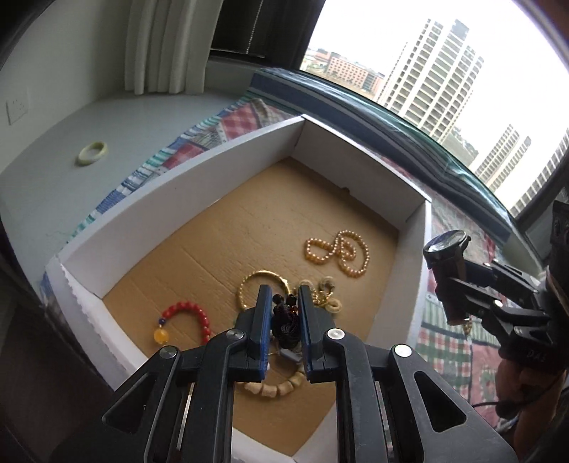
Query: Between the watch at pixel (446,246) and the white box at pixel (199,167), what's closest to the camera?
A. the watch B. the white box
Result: A
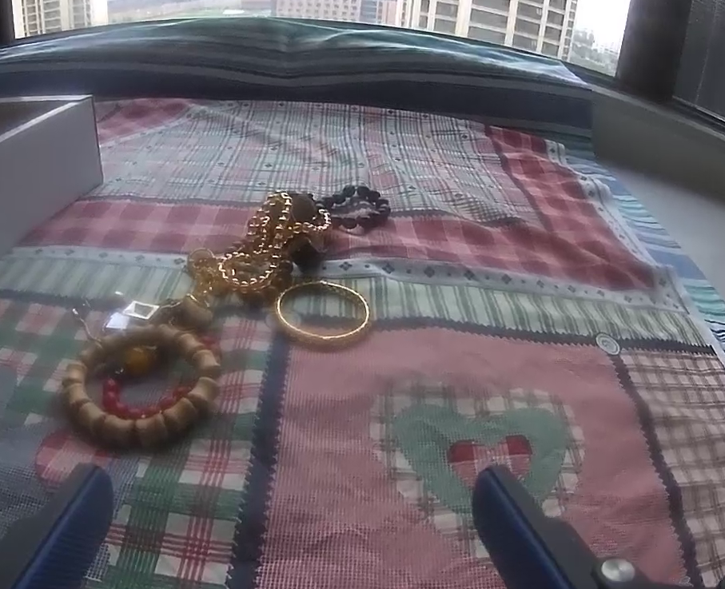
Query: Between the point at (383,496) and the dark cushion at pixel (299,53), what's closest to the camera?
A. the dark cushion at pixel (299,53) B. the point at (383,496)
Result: B
